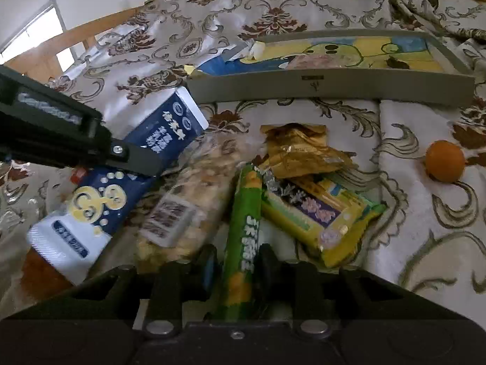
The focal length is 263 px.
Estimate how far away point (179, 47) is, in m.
0.556
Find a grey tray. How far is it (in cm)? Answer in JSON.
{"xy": [340, 87], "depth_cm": 24.8}
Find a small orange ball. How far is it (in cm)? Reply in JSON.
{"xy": [444, 161], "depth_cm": 14.6}
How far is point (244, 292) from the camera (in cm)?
10.6
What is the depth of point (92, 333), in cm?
4.8
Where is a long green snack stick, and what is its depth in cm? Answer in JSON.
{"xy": [243, 241], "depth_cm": 12.5}
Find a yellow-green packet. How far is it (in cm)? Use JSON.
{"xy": [319, 216], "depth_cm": 16.0}
